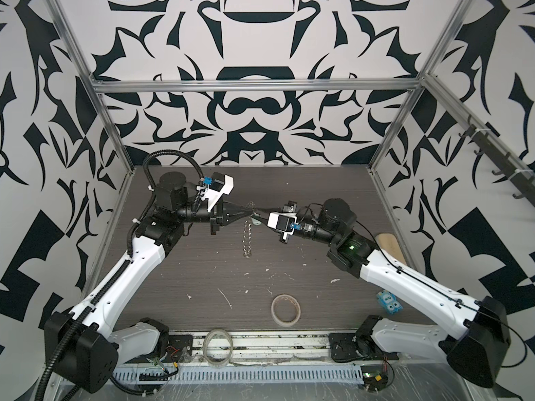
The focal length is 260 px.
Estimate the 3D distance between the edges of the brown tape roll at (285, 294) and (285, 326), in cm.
9.5
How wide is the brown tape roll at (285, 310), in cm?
10.0
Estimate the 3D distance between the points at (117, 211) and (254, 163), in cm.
66.2
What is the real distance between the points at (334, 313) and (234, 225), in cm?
47.8
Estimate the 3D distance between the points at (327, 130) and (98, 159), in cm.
96.4
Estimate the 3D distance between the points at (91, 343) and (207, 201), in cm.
33.0
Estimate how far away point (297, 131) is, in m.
1.13
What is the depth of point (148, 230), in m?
0.54
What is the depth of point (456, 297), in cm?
44.1
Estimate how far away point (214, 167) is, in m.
1.26
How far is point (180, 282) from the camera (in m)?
0.89
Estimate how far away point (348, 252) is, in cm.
54.3
